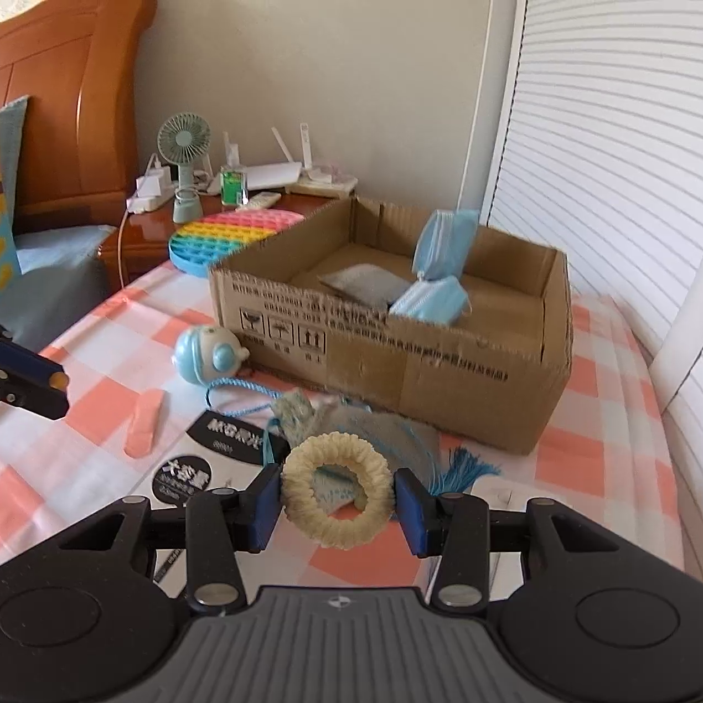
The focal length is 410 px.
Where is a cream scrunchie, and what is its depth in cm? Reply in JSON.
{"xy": [336, 448], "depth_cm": 13.7}
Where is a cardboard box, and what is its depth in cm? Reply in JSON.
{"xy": [486, 378], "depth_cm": 23.5}
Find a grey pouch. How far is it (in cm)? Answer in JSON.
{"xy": [373, 285], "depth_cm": 35.4}
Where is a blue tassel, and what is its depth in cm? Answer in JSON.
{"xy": [465, 468], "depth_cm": 25.3}
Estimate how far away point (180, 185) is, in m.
0.68
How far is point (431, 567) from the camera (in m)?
0.21
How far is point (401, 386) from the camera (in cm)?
26.8
